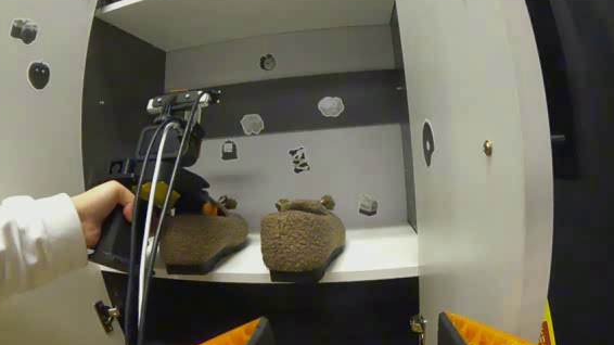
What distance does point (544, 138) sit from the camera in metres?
0.107

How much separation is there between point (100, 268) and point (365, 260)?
1.277ft

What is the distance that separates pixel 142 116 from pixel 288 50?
0.338 m

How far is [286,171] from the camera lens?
70.0cm

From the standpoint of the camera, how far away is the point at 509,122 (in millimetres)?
120

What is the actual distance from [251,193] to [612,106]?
892mm

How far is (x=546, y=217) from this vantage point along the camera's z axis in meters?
0.109

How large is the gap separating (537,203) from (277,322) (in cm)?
58.0

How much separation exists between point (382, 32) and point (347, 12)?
11.4 cm

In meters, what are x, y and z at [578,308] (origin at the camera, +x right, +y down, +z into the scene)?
(0.708, 0.435, 0.638)

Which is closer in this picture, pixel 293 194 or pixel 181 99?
pixel 181 99

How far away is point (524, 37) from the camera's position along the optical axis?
105 mm

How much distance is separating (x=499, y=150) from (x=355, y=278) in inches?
11.75

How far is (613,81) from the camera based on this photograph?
56.2 centimetres

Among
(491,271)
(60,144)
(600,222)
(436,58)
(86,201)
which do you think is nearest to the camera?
(491,271)

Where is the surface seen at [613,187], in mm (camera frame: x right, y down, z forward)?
(732, 53, 585)

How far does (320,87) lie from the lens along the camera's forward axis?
26.91 inches

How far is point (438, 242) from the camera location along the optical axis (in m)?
0.267

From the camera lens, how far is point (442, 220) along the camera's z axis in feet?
0.823

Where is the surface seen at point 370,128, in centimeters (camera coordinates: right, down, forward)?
(12.6, -10.0, 67.5)

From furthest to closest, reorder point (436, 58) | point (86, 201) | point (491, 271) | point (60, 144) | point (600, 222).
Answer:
point (600, 222) > point (60, 144) > point (86, 201) > point (436, 58) > point (491, 271)

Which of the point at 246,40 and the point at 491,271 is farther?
the point at 246,40

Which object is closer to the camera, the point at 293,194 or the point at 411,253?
the point at 411,253
